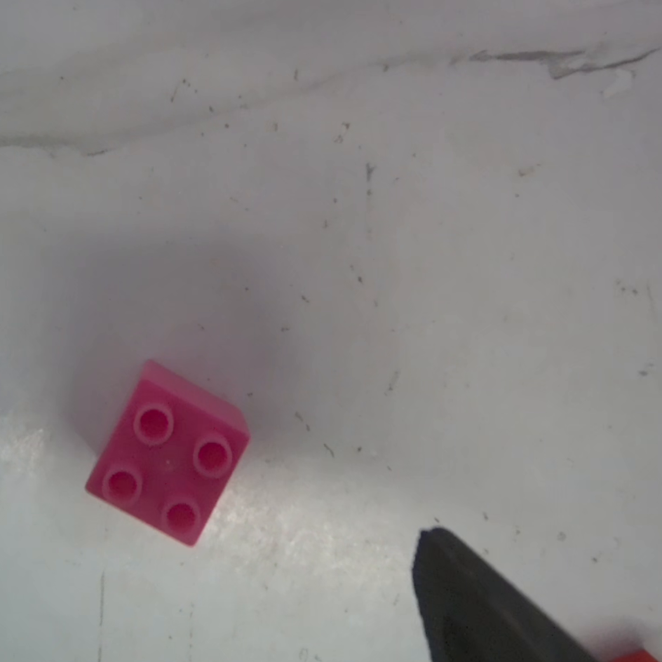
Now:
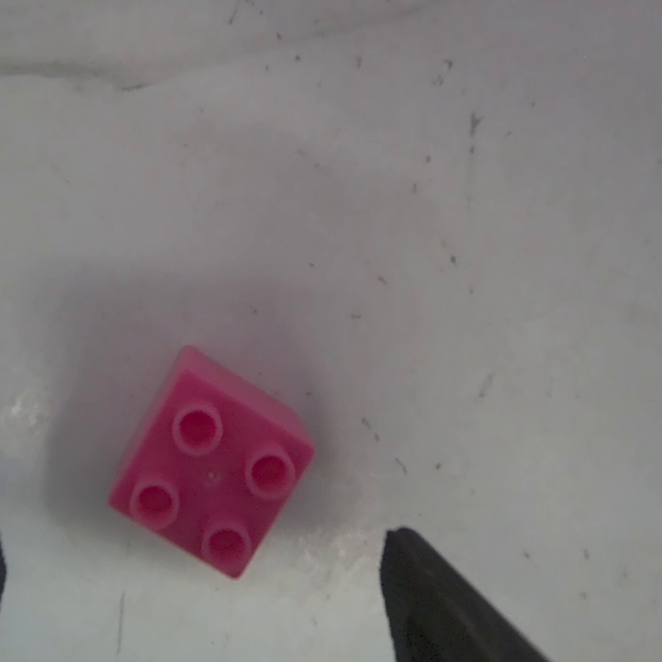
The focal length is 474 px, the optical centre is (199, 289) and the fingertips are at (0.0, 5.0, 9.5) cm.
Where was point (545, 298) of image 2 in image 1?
[436, 307]
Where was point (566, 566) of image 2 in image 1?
[470, 527]
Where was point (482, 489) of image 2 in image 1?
[397, 467]
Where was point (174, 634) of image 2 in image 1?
[146, 604]
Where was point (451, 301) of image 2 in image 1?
[361, 313]
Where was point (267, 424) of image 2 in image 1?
[212, 419]
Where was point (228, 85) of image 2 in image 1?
[172, 148]
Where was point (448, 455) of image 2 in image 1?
[366, 440]
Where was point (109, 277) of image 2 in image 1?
[82, 306]
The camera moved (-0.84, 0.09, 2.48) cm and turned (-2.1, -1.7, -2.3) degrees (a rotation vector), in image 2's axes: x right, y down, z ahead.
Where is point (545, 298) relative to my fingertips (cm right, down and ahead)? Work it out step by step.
Same point in image 1: (436, 307)
Lens distortion: small
With the camera's turn undone = (436, 307) rotated by (2.1, 1.7, 2.3) degrees = (453, 300)
Parallax in x = 453 - 545 = -92 px
Pixels from centre = 453 - 199 = 254 px
Depth = (focal length × move right - pixels from centre × move ahead) / parallax = (474 × (-0.84) - 254 × 2.48) / (-92) = (-398.16 - 629.92) / (-92) = -1028.08 / (-92) = 11.2 cm
Right of the camera = (x - centre x) × depth / focal length = (545 - 199) × 11.2 / 474 = 8.2 cm
Down from the camera = (y - centre y) × depth / focal length = (298 - 289) × 11.2 / 474 = 0.2 cm
From the fingertips = (right, down, depth) - fingertips = (8.2, 0.2, 11.2) - (0.0, 5.0, 9.5) = (8.2, -4.8, 1.7) cm
Between the fingers? no
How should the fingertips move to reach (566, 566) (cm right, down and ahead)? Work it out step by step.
Same point in image 1: (470, 527)
Lens distortion: small
With the camera's turn undone = (470, 527) rotated by (2.1, 1.7, 2.3) degrees = (474, 520)
Parallax in x = 474 - 566 = -92 px
Pixels from centre = 474 - 199 = 275 px
Depth = (focal length × move right - pixels from centre × move ahead) / parallax = (474 × (-0.84) - 275 × 2.48) / (-92) = (-398.16 - 682) / (-92) = -1080.16 / (-92) = 11.7 cm
Right of the camera ≈ 9.1 cm
Down from the camera ≈ 6.4 cm
From the fingertips = (right, down, depth) - fingertips = (9.1, 6.4, 11.7) - (0.0, 5.0, 9.5) = (9.1, 1.4, 2.2) cm
Between the fingers? no
